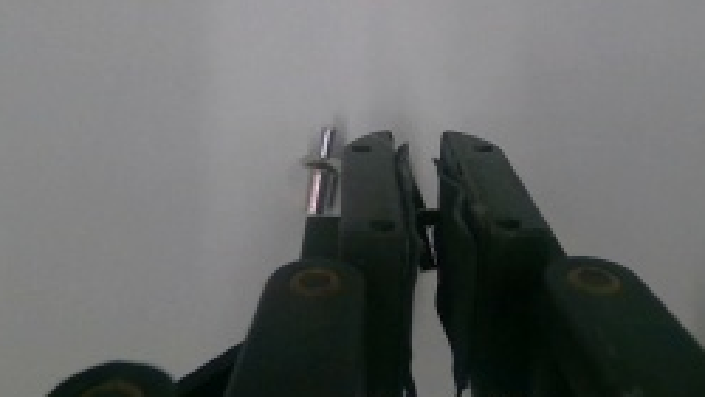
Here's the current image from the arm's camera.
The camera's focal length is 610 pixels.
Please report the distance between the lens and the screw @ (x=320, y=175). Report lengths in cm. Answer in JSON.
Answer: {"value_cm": 12.0}
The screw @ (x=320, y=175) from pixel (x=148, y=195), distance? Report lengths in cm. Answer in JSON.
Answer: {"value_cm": 3.5}
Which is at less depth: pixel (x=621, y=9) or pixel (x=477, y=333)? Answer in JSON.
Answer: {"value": "pixel (x=477, y=333)"}
